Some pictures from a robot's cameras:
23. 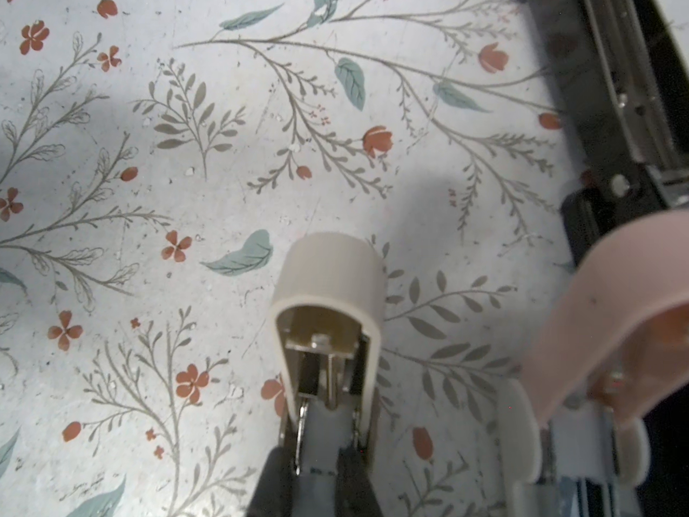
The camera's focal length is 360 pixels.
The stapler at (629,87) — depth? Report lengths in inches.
~4.4 in

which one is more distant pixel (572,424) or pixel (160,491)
Pixel (160,491)

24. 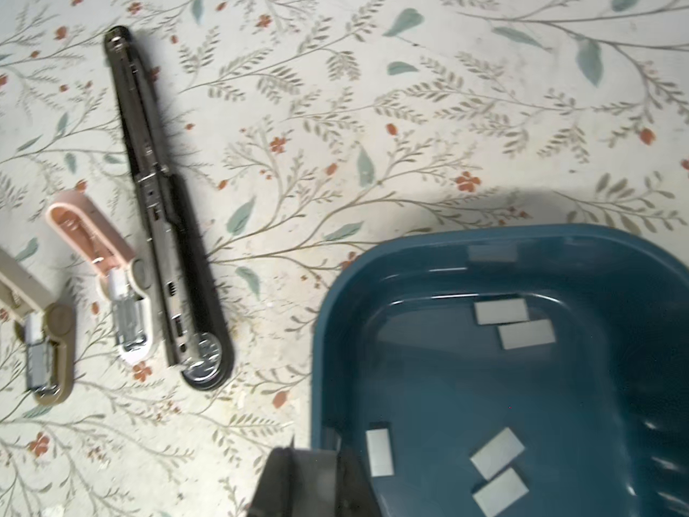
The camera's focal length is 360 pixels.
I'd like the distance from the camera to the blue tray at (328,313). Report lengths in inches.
~6.7 in

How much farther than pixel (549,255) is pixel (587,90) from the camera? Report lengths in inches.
~2.8 in

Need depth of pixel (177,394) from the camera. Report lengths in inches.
~9.3 in

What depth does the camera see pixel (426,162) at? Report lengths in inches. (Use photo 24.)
~10.1 in

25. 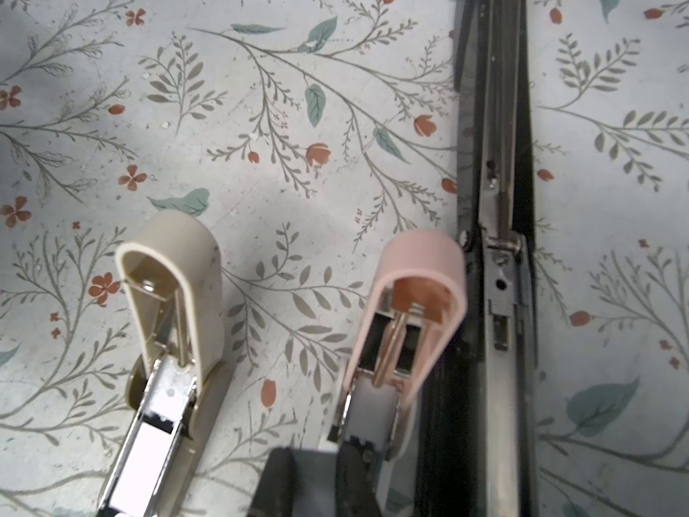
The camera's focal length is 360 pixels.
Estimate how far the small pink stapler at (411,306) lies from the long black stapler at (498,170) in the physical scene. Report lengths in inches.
~3.0 in

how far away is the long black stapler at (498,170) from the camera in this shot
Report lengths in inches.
~5.6 in

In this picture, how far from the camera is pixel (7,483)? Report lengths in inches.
~5.0 in

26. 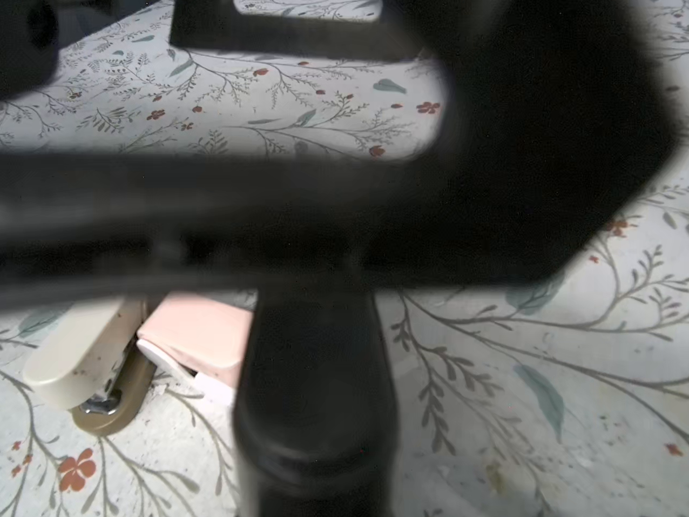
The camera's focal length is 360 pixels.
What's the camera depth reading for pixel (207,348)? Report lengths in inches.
~4.9 in

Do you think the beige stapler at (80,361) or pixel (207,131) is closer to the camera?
The beige stapler at (80,361)

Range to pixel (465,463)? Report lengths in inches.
~5.2 in

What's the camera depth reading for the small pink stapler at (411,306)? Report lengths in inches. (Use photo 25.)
~3.7 in

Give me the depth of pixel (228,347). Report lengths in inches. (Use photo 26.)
~4.8 in

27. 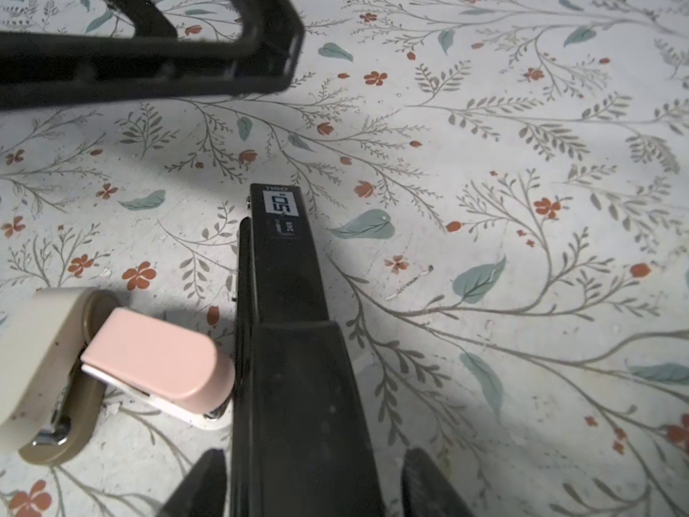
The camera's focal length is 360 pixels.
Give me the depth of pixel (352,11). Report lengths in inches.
~12.4 in

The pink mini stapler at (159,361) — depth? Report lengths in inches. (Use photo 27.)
~4.8 in

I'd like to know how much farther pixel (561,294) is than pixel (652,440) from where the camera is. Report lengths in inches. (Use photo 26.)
~1.5 in

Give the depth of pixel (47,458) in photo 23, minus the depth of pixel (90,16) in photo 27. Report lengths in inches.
-7.9 in

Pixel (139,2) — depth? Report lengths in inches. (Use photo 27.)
~5.1 in

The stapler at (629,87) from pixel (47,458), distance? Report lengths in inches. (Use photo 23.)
~8.9 in

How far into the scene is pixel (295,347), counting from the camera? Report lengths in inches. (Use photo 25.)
~5.8 in

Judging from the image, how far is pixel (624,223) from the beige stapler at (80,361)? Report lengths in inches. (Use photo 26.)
~9.8 in

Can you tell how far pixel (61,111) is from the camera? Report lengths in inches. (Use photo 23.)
~6.1 in

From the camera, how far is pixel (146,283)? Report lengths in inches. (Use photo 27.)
~7.1 in

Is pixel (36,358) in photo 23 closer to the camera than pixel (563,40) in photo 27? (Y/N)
Y

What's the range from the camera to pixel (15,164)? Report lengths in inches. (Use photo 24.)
~12.0 in

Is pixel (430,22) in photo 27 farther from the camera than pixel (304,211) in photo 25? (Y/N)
Y

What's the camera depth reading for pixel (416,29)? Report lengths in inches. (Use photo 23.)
~5.9 in

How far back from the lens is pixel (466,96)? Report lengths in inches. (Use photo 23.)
~5.7 in

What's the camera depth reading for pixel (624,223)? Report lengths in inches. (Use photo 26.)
~7.6 in

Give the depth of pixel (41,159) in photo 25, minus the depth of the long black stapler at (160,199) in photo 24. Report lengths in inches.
-3.1 in

